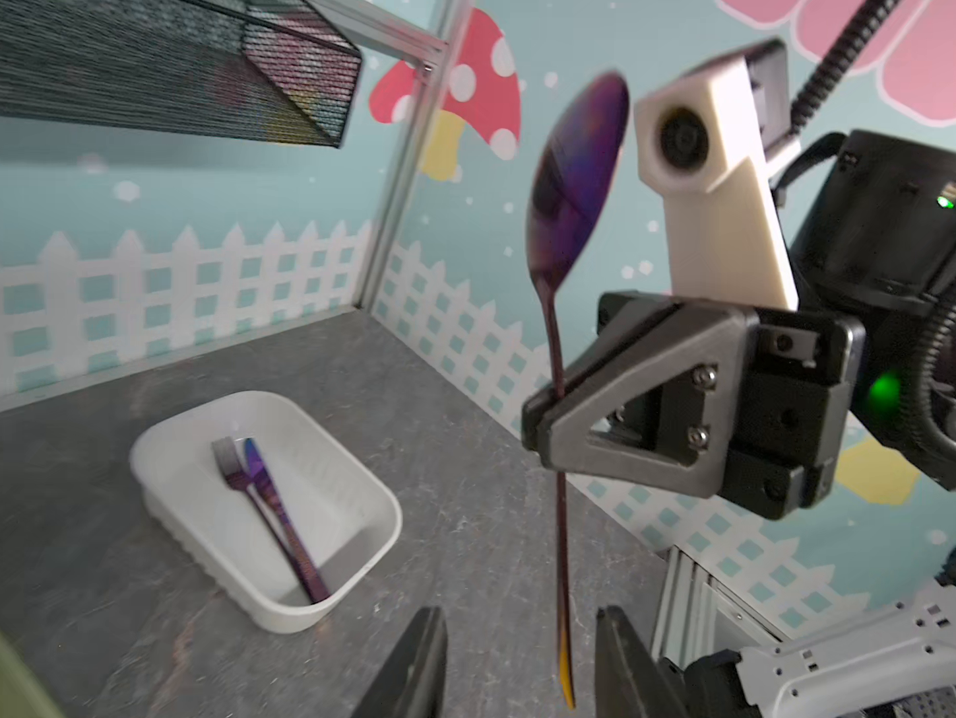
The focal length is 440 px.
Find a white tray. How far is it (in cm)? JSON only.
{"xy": [345, 510], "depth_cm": 52.9}
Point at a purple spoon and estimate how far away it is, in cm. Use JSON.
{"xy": [586, 136], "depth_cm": 10.8}
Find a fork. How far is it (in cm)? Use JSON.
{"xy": [222, 447], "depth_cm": 50.8}
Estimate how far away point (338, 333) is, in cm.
76.9
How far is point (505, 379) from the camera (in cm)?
82.2
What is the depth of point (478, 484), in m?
0.67
